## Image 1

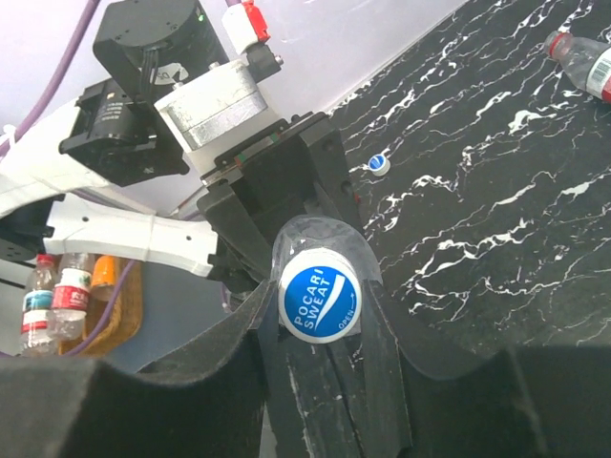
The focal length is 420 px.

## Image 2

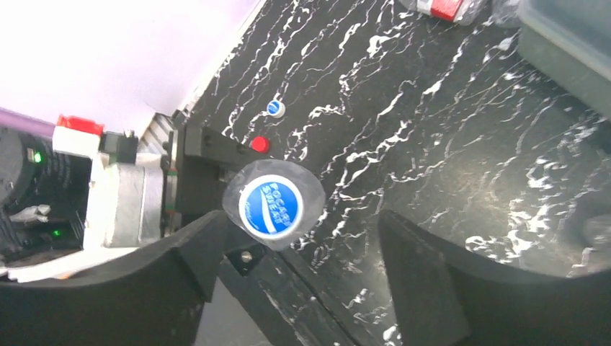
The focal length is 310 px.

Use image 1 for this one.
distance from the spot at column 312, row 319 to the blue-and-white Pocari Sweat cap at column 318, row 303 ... 6mm
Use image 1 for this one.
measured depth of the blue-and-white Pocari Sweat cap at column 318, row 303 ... 139mm
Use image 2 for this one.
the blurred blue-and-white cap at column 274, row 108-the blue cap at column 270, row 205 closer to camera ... the blue cap
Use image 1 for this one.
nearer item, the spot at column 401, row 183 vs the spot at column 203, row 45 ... the spot at column 203, row 45
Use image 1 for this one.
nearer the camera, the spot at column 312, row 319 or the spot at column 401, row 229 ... the spot at column 312, row 319
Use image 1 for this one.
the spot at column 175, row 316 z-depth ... 790mm
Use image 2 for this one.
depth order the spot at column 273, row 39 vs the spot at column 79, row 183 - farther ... the spot at column 273, row 39
